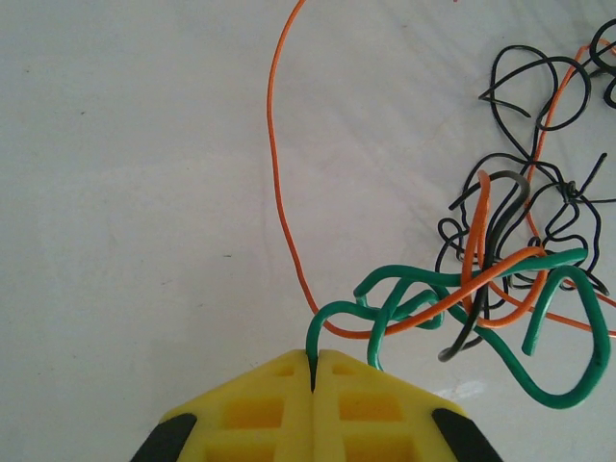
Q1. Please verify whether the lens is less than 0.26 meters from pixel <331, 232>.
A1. Yes.

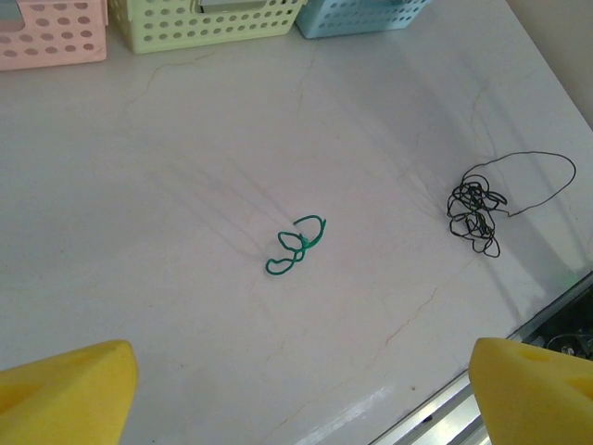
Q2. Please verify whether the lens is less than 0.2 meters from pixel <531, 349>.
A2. Yes.

